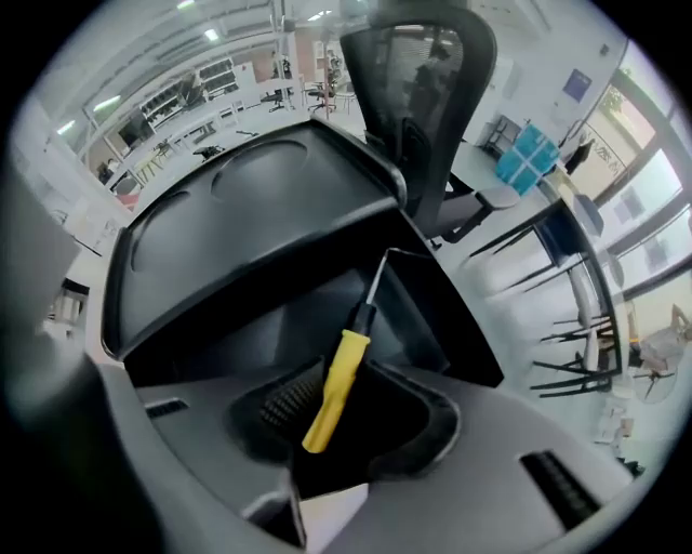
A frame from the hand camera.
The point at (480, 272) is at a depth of 1.2 metres.
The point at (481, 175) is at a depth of 1.7 metres.
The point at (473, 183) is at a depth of 1.6 metres.
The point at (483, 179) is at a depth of 1.7 metres.
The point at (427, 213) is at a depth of 0.5 metres.
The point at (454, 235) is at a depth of 0.6 metres.
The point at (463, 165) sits 1.8 metres from the camera.
